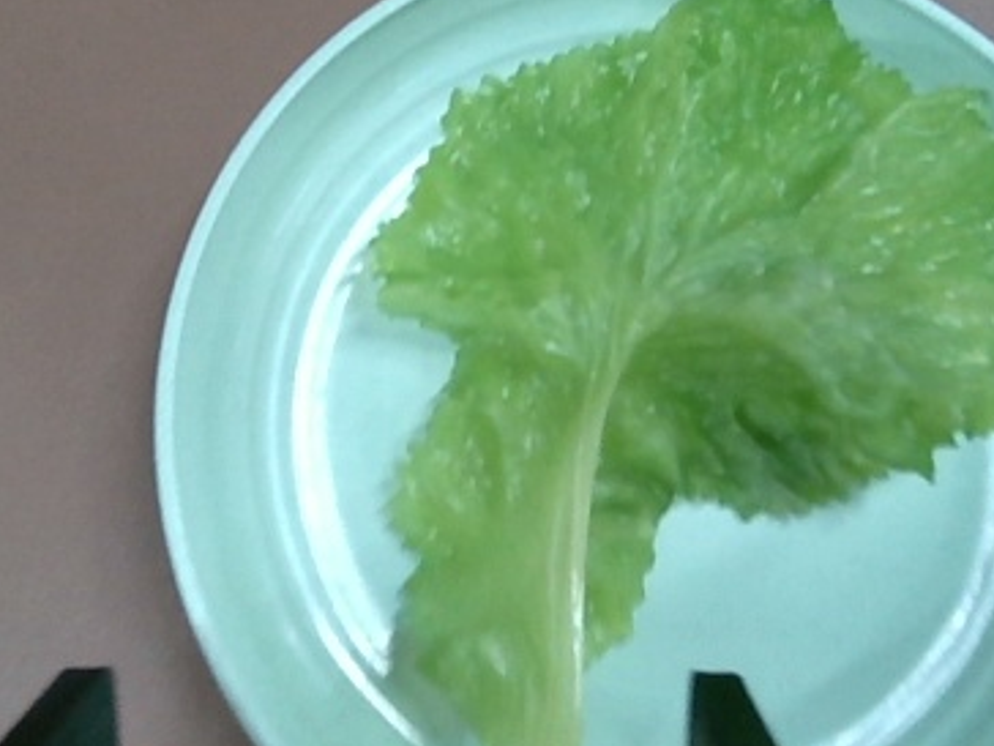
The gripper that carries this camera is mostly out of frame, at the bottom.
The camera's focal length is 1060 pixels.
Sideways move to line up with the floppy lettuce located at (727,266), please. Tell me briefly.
Probably 2.4 inches right.
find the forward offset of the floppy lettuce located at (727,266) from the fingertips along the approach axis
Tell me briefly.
Something like 1.8 inches.
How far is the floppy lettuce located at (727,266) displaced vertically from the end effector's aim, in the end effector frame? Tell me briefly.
Moving 2.9 inches up aligns it.
